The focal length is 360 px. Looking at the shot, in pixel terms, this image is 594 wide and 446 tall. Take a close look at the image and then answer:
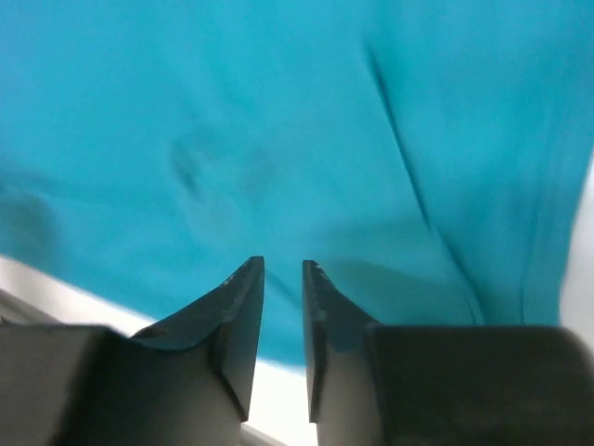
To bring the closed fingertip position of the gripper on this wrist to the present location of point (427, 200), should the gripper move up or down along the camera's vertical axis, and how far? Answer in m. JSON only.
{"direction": "up", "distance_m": 0.031}

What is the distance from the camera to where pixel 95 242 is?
360 mm

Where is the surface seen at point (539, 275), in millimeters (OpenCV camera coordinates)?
(112, 22, 166)

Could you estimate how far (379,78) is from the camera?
18.2cm

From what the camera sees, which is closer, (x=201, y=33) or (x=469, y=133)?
(x=469, y=133)

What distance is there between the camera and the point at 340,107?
19.6 centimetres

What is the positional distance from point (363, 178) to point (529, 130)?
79 mm

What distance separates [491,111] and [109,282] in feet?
1.18

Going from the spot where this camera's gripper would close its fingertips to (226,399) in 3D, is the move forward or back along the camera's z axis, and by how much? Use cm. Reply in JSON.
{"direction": "back", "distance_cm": 6.2}

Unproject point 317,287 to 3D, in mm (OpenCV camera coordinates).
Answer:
(6, 18, 110)

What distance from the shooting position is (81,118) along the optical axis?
0.32 m

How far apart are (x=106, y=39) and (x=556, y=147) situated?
310mm

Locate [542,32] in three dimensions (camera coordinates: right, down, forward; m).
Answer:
(0.098, -0.079, 0.144)

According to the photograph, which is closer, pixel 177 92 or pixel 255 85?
pixel 255 85

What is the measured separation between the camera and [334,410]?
6.8 centimetres

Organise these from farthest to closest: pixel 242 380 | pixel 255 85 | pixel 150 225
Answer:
pixel 150 225
pixel 255 85
pixel 242 380

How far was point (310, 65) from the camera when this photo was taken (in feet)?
0.65

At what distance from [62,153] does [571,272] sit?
1.344ft

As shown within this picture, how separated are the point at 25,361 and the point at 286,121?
0.650 feet

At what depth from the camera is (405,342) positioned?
0.03 meters

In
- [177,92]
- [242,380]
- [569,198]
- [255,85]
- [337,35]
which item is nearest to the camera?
[242,380]

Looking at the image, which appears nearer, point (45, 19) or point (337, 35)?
point (337, 35)

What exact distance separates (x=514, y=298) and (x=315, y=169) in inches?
4.84

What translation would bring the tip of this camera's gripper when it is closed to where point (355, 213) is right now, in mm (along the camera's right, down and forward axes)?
(39, -25, 57)

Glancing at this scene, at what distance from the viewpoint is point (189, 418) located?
6.4 cm

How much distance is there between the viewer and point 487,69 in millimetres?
157

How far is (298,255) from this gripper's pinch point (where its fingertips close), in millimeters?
85
